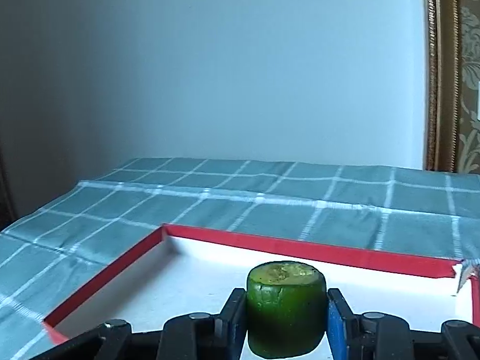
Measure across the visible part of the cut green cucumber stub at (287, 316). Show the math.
Actual size: about 3.4 cm
Edge pixels: (287, 260), (287, 357)
Apparent size = 357 - 260 = 97 px
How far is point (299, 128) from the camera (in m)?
0.903
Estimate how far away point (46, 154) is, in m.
0.961
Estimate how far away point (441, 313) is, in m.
0.301
